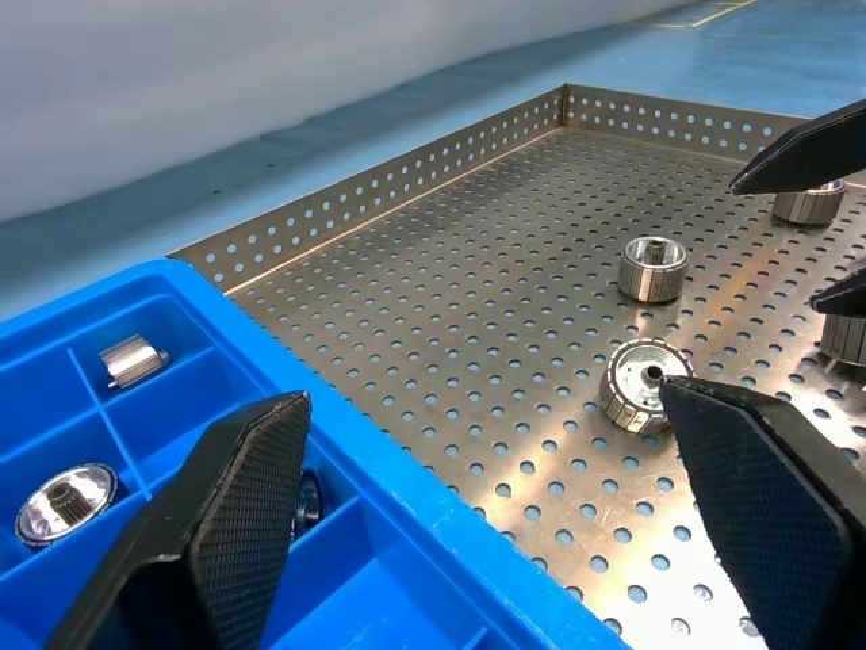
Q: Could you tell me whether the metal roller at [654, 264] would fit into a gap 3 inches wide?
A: yes
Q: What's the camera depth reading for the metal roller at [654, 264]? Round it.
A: The metal roller at [654, 264] sits about 12 inches away.
